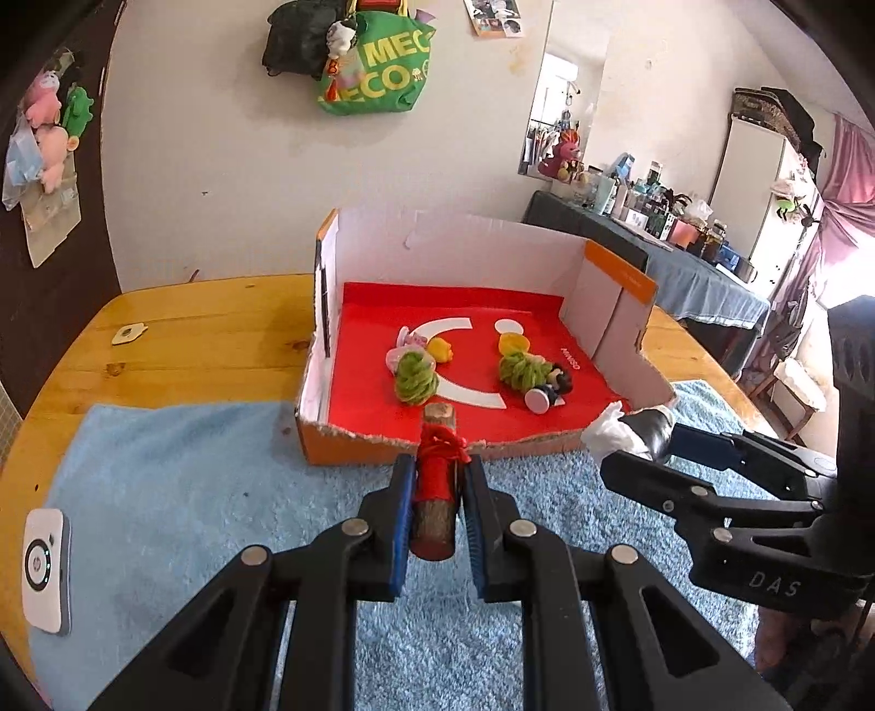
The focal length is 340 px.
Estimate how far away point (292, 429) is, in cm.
22.0
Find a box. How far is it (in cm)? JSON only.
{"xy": [381, 260], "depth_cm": 32.4}
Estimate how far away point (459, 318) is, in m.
0.36
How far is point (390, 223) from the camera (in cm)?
30.3
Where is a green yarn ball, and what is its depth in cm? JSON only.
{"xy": [414, 376], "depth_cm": 23.2}
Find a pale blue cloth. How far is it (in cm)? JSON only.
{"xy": [162, 495], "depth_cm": 15.6}
